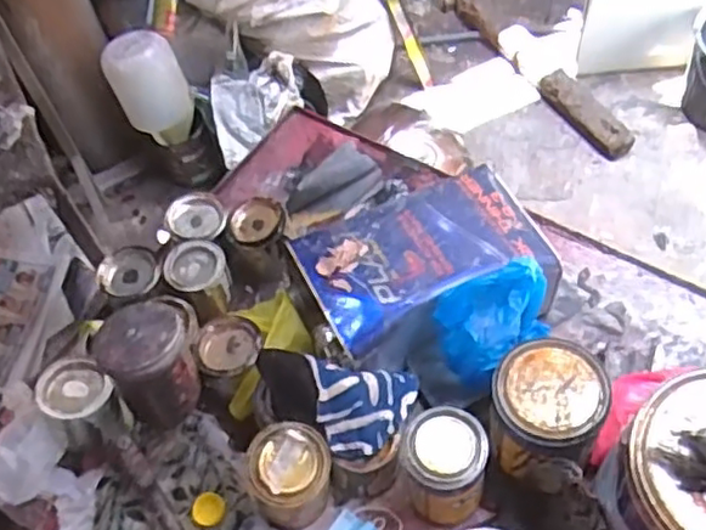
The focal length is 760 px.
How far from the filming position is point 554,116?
200.4 cm

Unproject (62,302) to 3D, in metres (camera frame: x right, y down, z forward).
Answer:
(-0.548, 0.070, 1.462)

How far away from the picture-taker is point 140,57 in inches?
67.01

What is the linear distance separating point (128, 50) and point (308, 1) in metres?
0.432

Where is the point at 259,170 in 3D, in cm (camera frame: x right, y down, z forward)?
(-12.7, -12.8, 104.2)

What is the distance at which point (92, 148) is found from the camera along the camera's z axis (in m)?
1.913

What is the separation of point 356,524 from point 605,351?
32.7 cm

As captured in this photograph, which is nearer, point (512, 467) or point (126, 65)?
point (512, 467)

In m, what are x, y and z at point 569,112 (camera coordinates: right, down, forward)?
(0.569, -0.402, 1.982)

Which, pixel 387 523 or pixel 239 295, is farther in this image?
pixel 239 295

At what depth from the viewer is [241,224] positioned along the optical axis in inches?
35.12

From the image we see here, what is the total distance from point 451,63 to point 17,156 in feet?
4.634

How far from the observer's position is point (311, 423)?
2.361ft

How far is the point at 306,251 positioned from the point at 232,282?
152 mm

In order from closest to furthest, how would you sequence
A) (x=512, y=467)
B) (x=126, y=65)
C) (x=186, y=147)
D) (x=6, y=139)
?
(x=512, y=467)
(x=6, y=139)
(x=126, y=65)
(x=186, y=147)

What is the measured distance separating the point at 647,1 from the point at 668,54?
177 mm

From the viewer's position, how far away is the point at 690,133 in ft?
6.379

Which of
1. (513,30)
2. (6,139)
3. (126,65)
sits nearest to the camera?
(6,139)

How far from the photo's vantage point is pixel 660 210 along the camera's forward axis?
182.6cm

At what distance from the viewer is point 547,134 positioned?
1.980 m

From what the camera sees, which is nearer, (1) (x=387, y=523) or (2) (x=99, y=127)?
(1) (x=387, y=523)

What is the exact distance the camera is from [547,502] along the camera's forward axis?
72.3cm

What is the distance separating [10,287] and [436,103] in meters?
1.202
